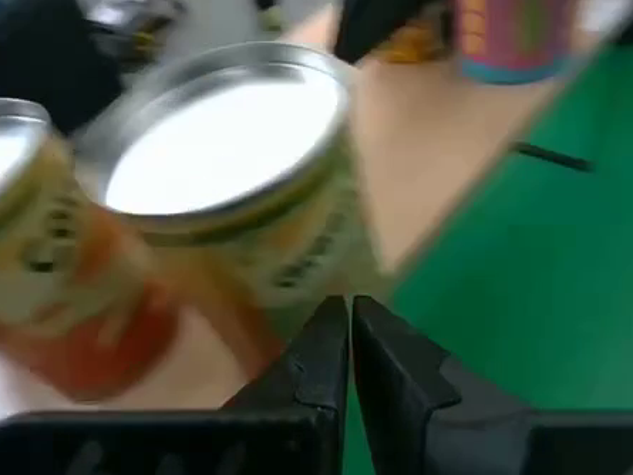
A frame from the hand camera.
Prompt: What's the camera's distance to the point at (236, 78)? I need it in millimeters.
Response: 134 mm

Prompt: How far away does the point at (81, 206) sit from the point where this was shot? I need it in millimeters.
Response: 143 mm

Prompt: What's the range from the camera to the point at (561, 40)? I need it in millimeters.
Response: 239 mm

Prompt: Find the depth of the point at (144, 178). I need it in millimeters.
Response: 114 mm

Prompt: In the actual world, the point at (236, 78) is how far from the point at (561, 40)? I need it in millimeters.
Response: 191 mm

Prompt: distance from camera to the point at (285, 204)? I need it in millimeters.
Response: 106 mm

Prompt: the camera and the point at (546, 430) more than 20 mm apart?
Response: yes

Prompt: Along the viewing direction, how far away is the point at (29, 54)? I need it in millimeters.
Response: 2079 mm

